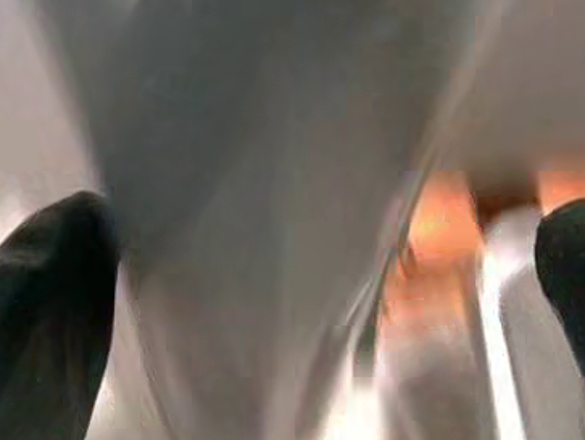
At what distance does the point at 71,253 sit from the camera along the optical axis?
0.082m

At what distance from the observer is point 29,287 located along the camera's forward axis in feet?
0.238

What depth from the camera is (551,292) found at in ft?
0.325

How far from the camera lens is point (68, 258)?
0.081 metres

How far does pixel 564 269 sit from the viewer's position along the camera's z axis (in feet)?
0.308

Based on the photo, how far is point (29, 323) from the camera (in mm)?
71
